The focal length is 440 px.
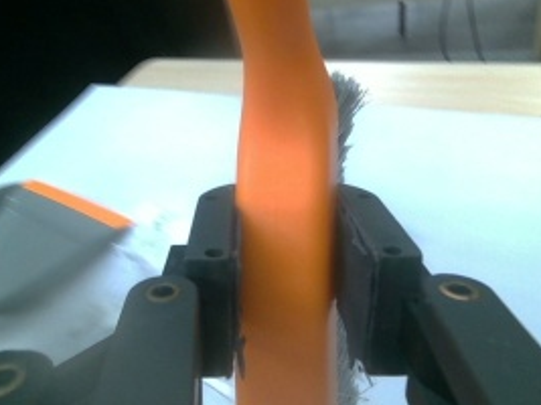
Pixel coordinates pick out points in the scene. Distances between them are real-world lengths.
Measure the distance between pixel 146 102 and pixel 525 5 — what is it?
1.237 m

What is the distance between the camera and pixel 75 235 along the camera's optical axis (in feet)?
1.235

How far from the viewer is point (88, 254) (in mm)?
346

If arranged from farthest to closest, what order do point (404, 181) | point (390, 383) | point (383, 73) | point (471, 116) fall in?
point (383, 73) → point (471, 116) → point (404, 181) → point (390, 383)

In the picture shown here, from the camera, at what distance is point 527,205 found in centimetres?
28.3

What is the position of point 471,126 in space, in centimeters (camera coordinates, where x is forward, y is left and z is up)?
(34.3, -15.2, 5.8)

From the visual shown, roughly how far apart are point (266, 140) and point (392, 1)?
4.828 ft

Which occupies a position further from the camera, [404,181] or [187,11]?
[187,11]

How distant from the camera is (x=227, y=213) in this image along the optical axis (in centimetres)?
9.0

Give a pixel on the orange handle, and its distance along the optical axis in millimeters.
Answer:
[286,246], 87 millimeters

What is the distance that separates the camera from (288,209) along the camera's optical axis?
0.087 meters

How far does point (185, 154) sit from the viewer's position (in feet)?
1.383

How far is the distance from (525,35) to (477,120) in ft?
4.188

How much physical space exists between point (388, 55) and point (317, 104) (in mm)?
1688

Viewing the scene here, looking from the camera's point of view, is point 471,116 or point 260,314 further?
point 471,116

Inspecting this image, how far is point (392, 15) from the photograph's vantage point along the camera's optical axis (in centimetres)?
182.7

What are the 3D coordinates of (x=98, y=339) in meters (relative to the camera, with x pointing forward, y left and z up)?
(0.299, 0.119, -0.095)

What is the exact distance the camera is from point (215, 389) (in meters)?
0.252
